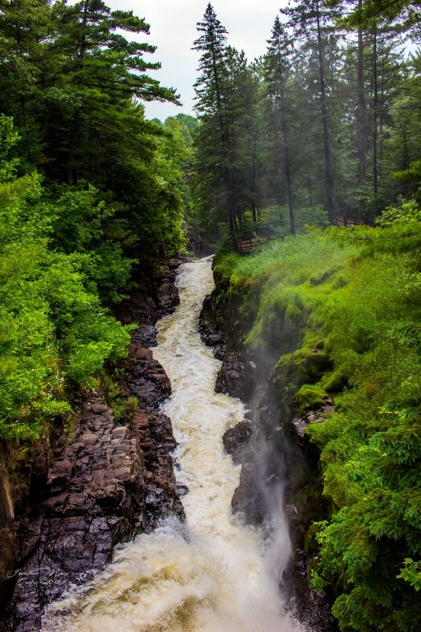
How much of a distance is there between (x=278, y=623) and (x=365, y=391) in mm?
5239

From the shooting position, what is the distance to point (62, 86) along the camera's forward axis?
634 inches

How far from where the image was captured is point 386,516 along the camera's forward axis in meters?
3.44

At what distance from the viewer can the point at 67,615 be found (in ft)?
24.6

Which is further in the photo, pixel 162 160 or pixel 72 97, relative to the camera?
pixel 162 160

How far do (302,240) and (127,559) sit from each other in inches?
740

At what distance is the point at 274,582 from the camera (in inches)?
330

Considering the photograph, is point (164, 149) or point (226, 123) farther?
point (164, 149)

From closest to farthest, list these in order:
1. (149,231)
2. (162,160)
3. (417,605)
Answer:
(417,605) → (149,231) → (162,160)

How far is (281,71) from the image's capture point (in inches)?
958

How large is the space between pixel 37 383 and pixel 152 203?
1719 centimetres

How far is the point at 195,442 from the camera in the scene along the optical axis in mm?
13852

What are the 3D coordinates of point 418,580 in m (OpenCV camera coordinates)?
(1.83, 2.31, 3.10)

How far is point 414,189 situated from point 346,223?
789 cm

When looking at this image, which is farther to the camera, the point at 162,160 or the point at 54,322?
the point at 162,160

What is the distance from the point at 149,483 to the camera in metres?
11.4

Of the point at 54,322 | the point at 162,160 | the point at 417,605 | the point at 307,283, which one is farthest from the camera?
the point at 162,160

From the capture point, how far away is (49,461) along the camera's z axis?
30.9 feet

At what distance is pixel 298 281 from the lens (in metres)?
16.2

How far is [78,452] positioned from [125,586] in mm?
3709

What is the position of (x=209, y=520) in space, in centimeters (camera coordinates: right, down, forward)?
(-4, 612, 1059)

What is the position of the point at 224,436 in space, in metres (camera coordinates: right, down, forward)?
(0.54, 4.69, 13.72)

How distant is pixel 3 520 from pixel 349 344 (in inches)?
373
